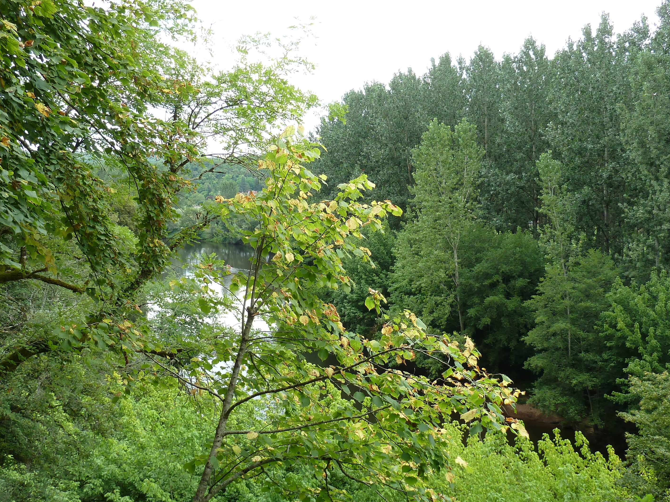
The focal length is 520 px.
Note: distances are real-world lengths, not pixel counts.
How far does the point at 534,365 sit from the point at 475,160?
1126cm

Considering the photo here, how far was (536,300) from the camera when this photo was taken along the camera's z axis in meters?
21.6

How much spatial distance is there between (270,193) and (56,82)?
153 centimetres

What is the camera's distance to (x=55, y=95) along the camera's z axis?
3918 mm

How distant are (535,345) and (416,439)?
19.4m

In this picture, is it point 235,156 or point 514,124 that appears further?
point 514,124

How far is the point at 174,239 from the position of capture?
7464mm

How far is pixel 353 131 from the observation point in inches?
1648

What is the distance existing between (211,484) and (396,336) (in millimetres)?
2846

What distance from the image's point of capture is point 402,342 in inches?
136

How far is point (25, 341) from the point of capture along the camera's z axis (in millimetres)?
5983

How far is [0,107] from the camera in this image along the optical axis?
2.81 metres

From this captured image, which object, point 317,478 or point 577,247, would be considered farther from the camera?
point 577,247

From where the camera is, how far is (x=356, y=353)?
3.51 meters

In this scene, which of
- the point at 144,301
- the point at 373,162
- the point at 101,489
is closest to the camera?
the point at 101,489

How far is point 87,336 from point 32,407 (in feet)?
18.5

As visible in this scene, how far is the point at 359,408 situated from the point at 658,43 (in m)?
30.2

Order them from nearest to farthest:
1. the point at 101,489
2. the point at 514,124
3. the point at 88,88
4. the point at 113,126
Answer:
1. the point at 88,88
2. the point at 113,126
3. the point at 101,489
4. the point at 514,124

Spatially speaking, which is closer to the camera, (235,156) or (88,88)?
(88,88)

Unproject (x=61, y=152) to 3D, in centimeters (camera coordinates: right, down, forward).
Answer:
(-203, -73, 371)

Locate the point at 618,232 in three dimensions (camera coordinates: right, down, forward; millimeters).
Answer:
(14420, -960, 27472)

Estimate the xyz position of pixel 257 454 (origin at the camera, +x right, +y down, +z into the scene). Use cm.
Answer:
(-55, 144, 367)

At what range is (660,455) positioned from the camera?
373 inches
